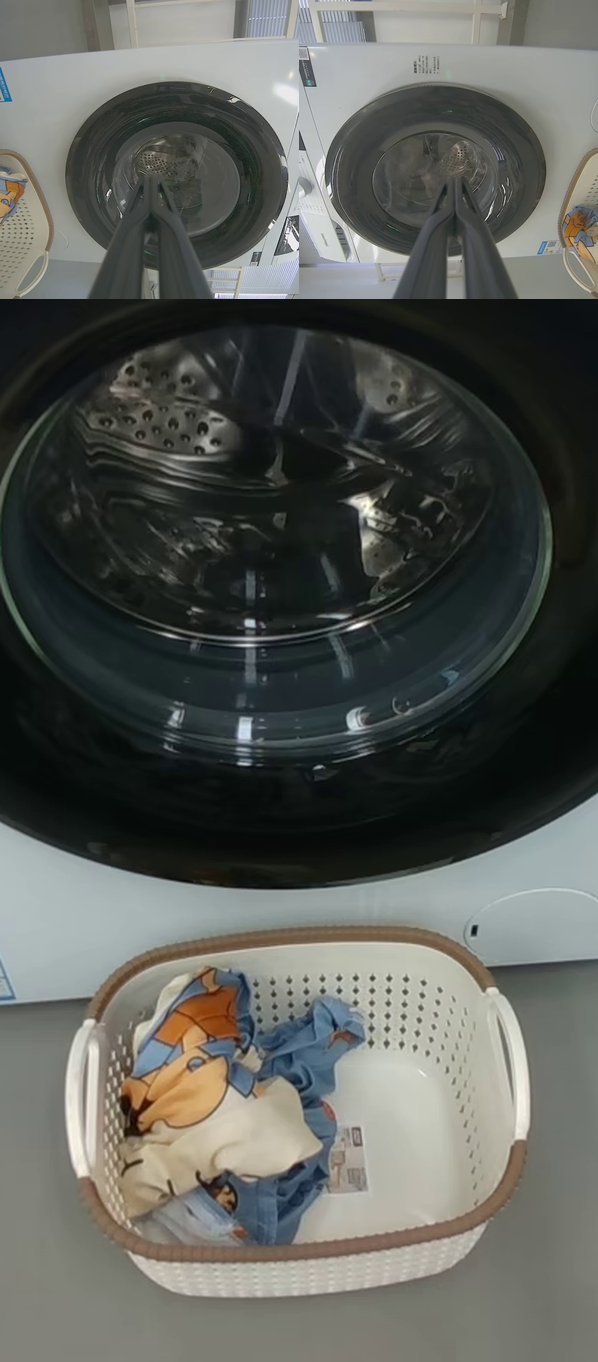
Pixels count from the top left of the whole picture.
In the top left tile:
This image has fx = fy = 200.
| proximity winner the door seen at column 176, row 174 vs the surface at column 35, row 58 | the surface at column 35, row 58 |
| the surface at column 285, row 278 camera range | 194.1 cm |
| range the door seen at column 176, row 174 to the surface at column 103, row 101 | 24.5 cm |
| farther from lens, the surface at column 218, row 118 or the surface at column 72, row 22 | the surface at column 72, row 22 |
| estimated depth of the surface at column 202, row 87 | 32.6 cm |
